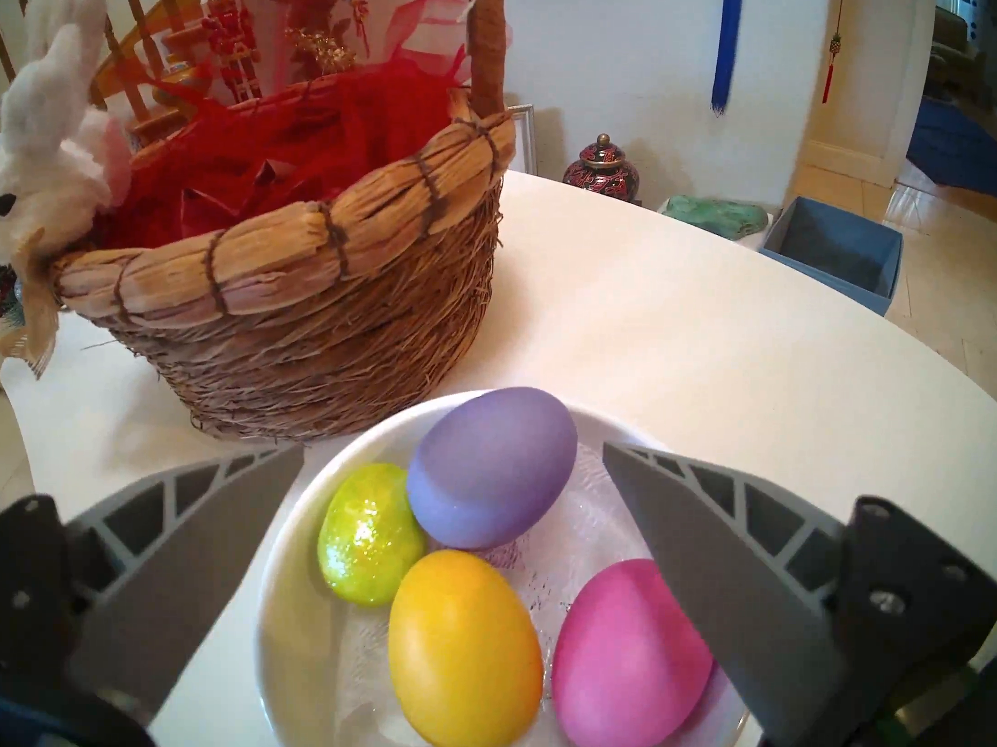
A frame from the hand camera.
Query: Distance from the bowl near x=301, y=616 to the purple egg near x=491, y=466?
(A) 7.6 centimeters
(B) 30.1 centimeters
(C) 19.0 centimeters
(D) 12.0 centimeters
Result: (A)
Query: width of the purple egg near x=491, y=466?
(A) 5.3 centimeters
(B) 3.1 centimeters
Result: (A)
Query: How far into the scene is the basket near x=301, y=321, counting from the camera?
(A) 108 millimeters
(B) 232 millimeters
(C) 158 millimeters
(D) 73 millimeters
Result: (C)
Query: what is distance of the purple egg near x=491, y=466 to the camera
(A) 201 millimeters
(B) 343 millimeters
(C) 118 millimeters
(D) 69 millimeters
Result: (C)
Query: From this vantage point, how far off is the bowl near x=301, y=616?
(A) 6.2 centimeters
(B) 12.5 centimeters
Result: (B)
